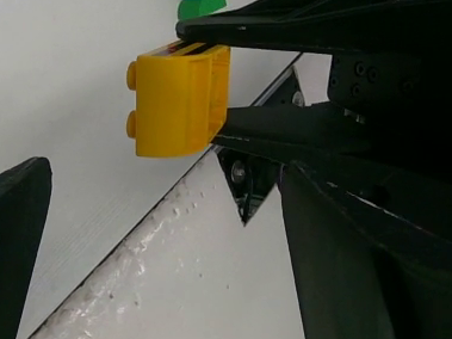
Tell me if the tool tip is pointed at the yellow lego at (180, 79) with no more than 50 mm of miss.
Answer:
Yes.
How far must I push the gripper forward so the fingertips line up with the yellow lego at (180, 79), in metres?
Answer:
0.013 m.
